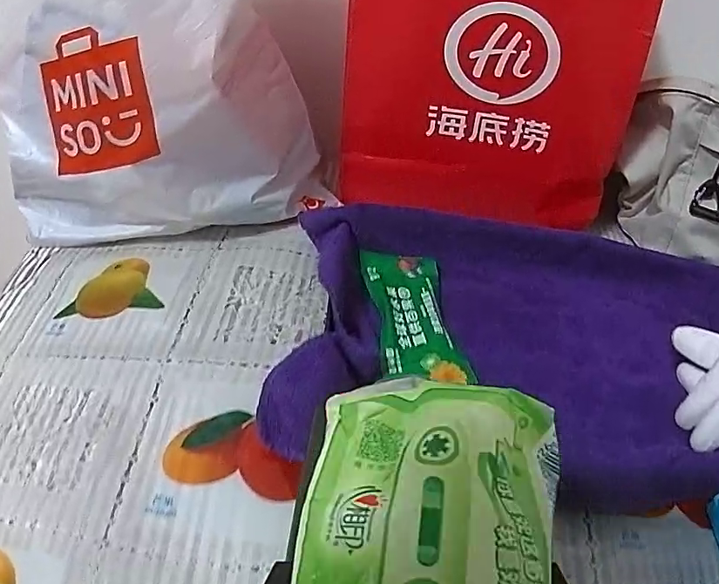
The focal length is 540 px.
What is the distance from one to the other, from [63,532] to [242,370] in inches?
5.45

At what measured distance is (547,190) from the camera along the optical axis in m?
0.434

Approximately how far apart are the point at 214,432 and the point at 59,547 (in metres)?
0.105

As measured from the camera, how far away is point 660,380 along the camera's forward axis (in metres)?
0.321

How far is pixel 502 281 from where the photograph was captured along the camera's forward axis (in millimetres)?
390

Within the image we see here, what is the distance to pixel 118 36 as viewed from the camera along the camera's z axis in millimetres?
287

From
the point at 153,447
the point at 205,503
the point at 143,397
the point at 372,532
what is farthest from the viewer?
the point at 143,397

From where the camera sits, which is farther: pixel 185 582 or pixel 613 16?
pixel 613 16

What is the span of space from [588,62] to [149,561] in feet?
1.421

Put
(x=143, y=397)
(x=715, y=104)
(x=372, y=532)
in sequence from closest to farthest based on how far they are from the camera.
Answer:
(x=372, y=532) < (x=143, y=397) < (x=715, y=104)

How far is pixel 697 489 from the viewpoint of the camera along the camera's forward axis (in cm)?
23.5

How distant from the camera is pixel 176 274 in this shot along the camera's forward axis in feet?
1.248

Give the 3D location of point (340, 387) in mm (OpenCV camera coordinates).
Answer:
(-9, 46, 258)

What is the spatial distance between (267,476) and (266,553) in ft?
0.137

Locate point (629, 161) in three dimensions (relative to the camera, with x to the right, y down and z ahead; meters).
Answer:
(0.238, -0.133, 0.440)

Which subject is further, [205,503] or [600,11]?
[600,11]

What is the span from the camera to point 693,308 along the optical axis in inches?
15.21

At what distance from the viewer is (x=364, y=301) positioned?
1.159 feet

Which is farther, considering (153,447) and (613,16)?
(613,16)

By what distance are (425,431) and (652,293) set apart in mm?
367

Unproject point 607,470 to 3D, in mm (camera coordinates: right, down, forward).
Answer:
(120, 82, 228)

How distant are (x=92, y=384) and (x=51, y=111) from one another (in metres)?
0.199

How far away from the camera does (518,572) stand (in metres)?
0.087
